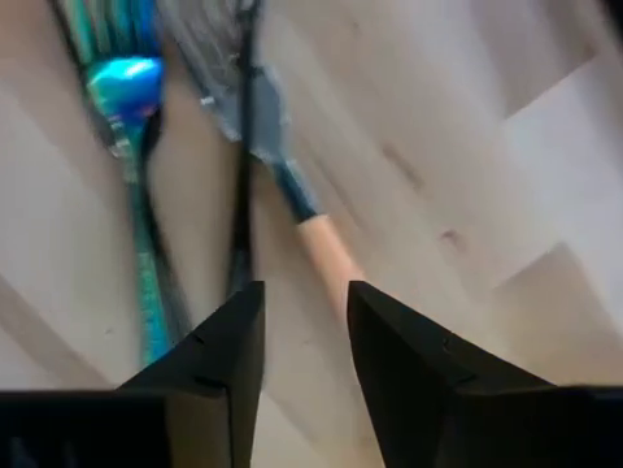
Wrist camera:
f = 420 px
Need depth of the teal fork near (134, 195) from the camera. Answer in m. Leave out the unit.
0.145
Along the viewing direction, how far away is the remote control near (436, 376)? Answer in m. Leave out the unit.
not visible
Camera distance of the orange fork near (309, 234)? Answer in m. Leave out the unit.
0.158
